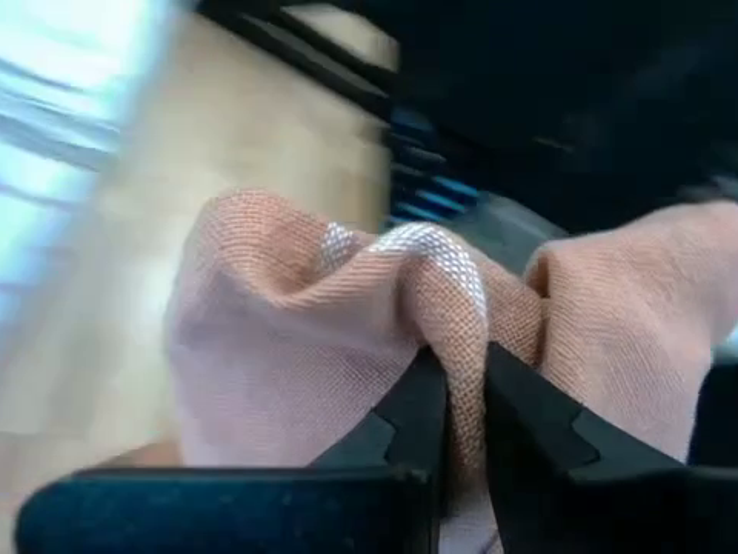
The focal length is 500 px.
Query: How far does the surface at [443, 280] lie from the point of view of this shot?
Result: ~10 cm
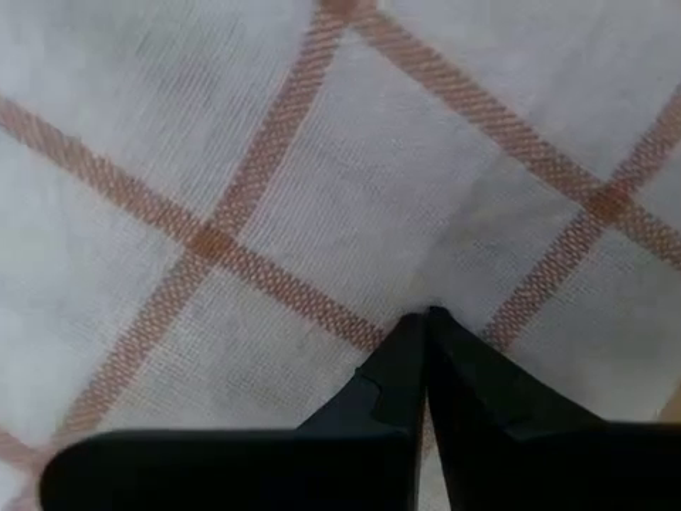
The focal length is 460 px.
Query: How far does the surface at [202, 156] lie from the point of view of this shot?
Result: ~11 cm
